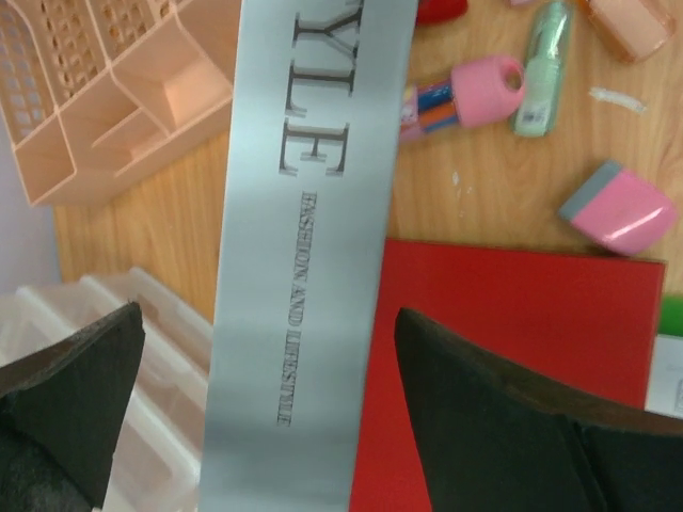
**Turned upside down, would this picture show the red folder seen at 558,309 on the gripper's right?**
no

**Suppose the red folder seen at 558,309 is slid to the right in the camera's view while the gripper stays still. Relative to the gripper, is the red folder seen at 558,309 moving away from it or toward it?**
away from it

